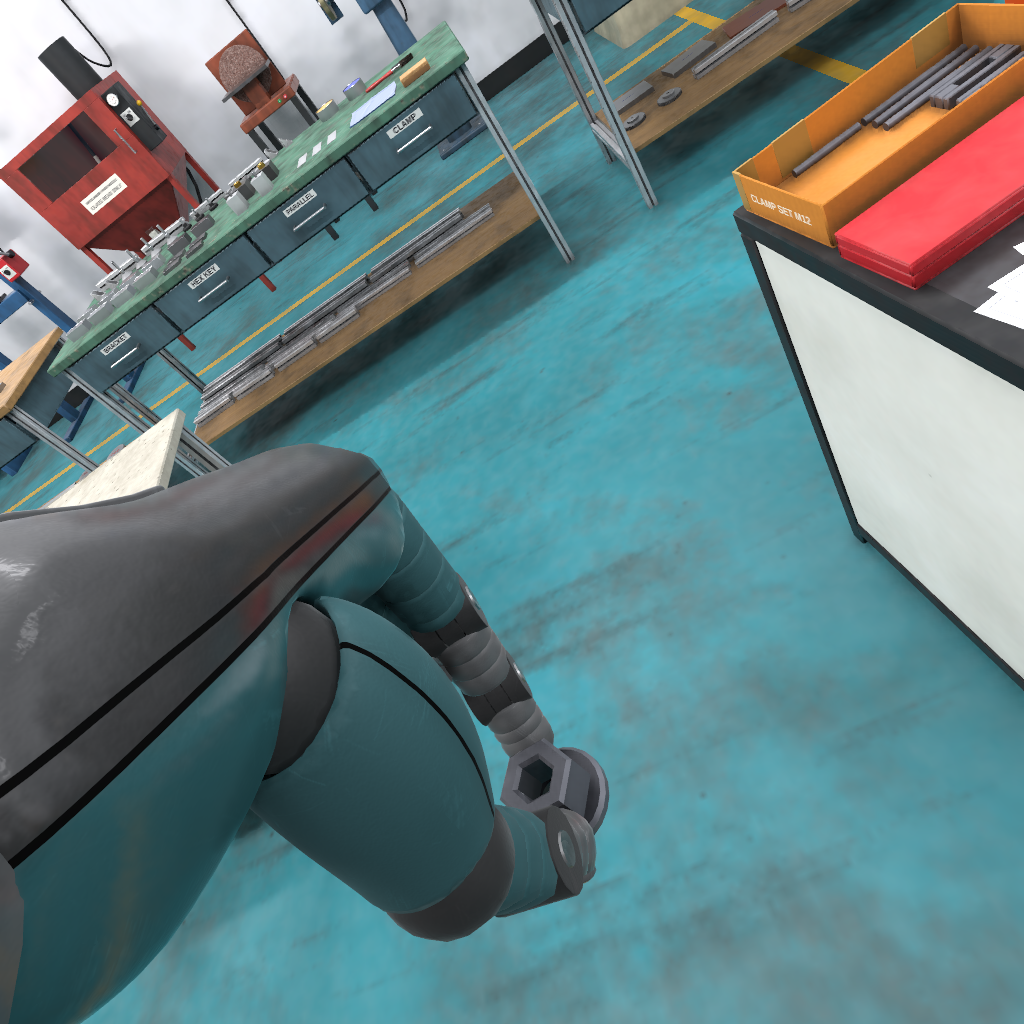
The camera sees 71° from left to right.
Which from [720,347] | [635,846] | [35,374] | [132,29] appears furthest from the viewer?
[132,29]

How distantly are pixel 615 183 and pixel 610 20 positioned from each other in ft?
5.815

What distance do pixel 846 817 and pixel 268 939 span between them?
1320mm

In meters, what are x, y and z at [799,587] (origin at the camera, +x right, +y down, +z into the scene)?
(0.603, 0.158, 1.493)

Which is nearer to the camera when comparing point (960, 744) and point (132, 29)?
point (960, 744)

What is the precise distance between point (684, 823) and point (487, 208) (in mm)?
2604

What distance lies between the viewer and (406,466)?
2613mm

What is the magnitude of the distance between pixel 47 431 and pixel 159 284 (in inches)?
35.98

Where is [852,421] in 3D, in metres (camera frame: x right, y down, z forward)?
(0.523, -0.139, 1.092)

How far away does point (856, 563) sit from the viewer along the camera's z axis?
1.458 m

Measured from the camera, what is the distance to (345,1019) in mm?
1447

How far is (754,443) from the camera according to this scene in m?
1.796

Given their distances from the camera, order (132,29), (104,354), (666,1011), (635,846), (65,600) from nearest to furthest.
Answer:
(65,600), (666,1011), (635,846), (104,354), (132,29)

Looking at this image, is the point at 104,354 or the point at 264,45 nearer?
the point at 104,354

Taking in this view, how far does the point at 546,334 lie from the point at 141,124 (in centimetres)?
320.3

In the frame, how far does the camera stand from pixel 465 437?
8.271 ft

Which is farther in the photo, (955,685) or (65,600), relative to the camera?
(955,685)

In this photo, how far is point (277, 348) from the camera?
339.8 cm

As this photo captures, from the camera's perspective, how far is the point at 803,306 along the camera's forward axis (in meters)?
0.986

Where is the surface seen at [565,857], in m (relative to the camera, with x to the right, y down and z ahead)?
(0.010, 0.067, 0.138)

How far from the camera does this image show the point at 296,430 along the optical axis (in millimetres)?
3323

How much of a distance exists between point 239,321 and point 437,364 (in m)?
2.611

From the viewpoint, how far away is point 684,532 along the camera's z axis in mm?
1743
